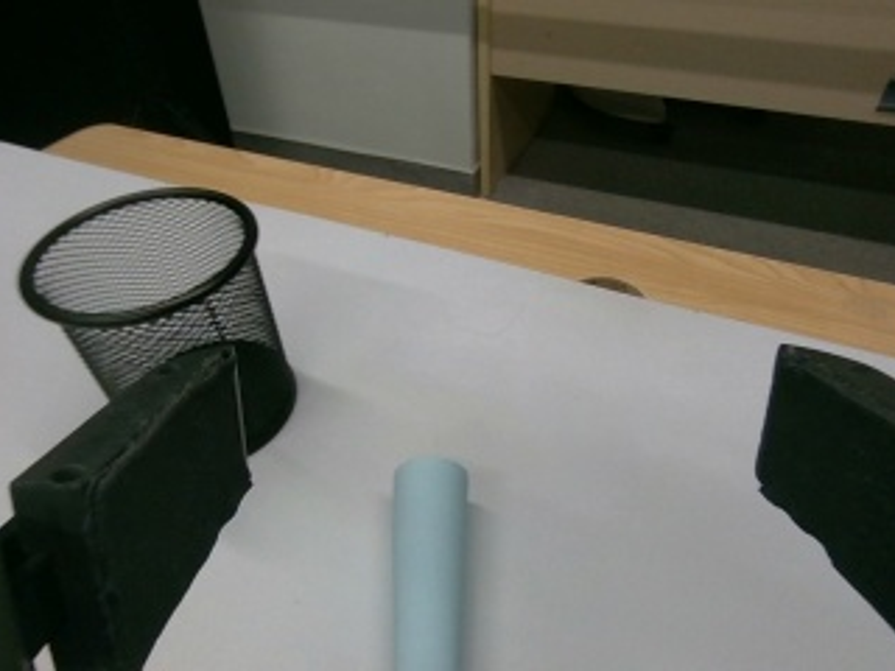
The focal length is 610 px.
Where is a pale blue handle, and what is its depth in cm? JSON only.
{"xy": [432, 479], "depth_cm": 24.5}
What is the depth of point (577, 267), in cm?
40.8
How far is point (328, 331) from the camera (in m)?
0.346
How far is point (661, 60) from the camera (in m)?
1.235
